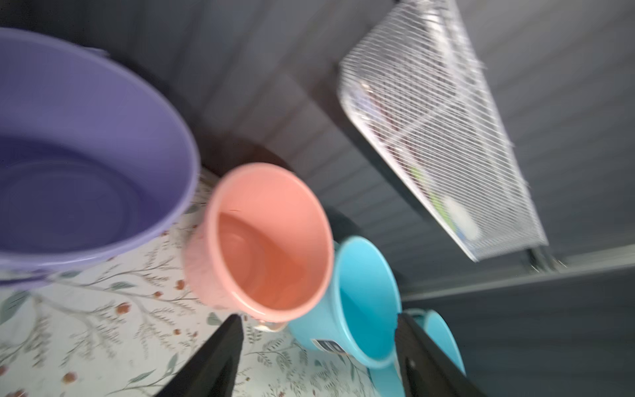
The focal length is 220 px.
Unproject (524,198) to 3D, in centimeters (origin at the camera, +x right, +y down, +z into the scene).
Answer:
(28.1, 0.1, 30.1)

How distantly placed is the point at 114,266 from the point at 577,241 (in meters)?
0.944

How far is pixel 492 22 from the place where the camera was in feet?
0.838

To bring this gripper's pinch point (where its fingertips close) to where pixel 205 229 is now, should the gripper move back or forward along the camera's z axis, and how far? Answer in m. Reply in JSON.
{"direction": "forward", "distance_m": 0.155}

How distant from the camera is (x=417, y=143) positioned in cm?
26.8

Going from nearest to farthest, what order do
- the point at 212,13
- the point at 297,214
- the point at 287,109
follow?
the point at 212,13, the point at 287,109, the point at 297,214

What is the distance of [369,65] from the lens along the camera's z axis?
9.70 inches

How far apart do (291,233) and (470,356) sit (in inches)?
26.48

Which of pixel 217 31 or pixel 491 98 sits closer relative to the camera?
pixel 217 31

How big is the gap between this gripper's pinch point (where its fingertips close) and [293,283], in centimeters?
29.8

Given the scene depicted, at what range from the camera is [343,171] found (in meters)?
0.451

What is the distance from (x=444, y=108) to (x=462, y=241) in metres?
0.233

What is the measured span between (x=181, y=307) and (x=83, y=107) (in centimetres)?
28.7

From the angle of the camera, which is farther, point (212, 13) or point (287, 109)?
point (287, 109)

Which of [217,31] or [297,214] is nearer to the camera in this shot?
[217,31]

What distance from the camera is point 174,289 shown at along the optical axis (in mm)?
360

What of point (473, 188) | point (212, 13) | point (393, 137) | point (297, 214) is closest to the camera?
point (393, 137)

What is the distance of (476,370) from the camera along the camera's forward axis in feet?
2.085

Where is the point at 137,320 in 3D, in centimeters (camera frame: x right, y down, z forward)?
(-25.6, 16.2, 31.5)

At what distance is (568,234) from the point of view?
51.9cm

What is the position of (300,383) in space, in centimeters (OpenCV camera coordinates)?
(-3.5, 35.4, 45.3)

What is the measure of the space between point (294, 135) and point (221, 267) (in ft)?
0.797

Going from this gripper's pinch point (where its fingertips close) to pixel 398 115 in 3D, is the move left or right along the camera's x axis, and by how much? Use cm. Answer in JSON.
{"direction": "right", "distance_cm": 8.9}

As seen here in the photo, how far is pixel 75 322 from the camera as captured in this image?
27.5 cm

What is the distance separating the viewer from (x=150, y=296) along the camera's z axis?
1.098 feet

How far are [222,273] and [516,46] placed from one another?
428 millimetres

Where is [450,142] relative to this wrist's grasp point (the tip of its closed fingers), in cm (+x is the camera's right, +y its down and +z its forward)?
(15.9, -11.3, 17.1)
